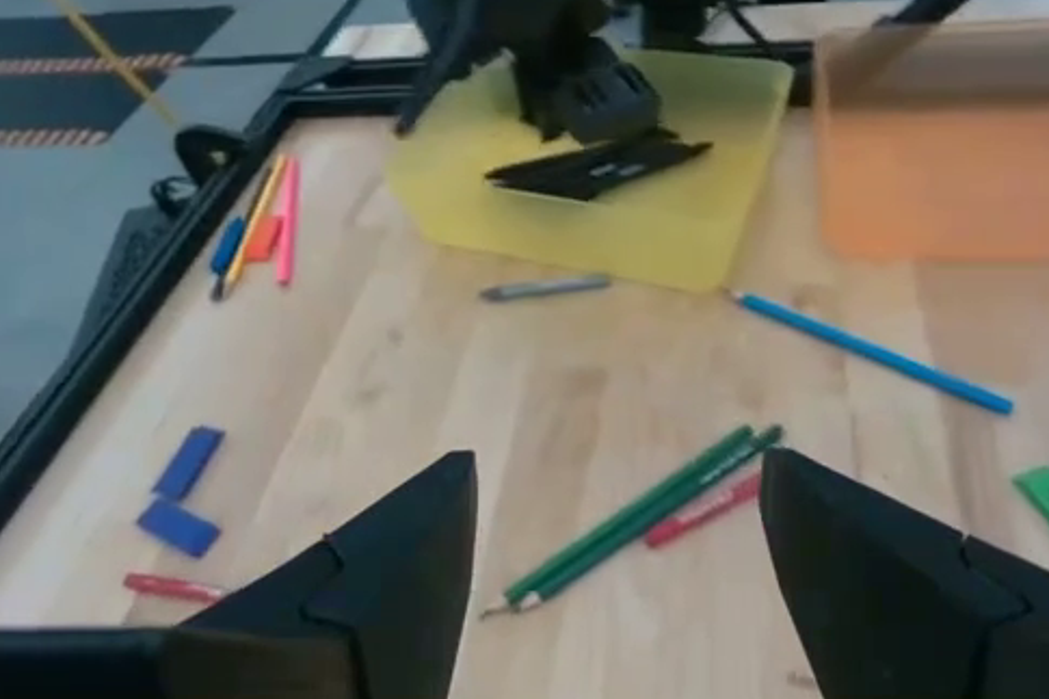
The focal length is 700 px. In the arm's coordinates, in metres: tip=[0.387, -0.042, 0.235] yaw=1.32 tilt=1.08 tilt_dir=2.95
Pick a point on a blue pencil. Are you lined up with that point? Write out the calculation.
Blue pencil: pixel (926, 375)
Going straight down, the gripper lands: below the image
Gap right in the image ≈ 0.173 m
Gap up in the image ≈ 0.200 m
Image right, in the arm's axes = (cos(yaw), sin(yaw)) = (cos(1.32), sin(1.32)) = (0.248, 0.969)
Image up, in the arm's axes = (-sin(yaw), cos(yaw)) = (-0.969, 0.248)
Move = gap right × image right + gap up × image up = 0.173 × (0.248, 0.969) + 0.200 × (-0.969, 0.248) = (-0.151, 0.217) m
Target = tip + move = (0.387, -0.042) + (-0.151, 0.217) = (0.236, 0.175) m
Distance to move = √((-0.151)² + 0.217²) = 0.264 m
Lined up (within 0.02 m)? 0.264 ≥ 0.02, so no
